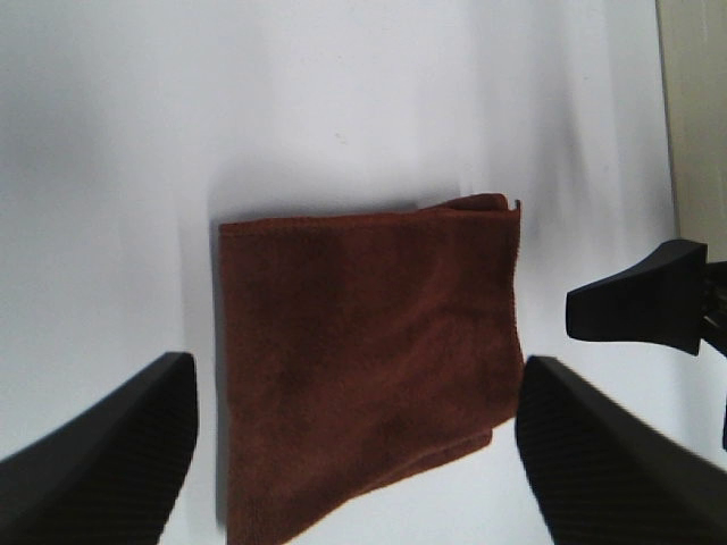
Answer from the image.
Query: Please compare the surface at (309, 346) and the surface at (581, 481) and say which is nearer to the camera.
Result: The surface at (581, 481).
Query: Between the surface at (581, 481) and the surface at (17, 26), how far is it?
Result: Around 8.4 in.
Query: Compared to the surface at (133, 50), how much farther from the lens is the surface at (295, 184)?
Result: Around 1.7 in.
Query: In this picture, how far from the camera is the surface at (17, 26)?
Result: Around 7.6 in.
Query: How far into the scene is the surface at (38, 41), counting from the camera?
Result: Around 7.7 in.
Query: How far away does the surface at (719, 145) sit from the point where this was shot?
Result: Around 17.8 in.
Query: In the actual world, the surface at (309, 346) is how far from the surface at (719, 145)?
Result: Around 15.4 in.
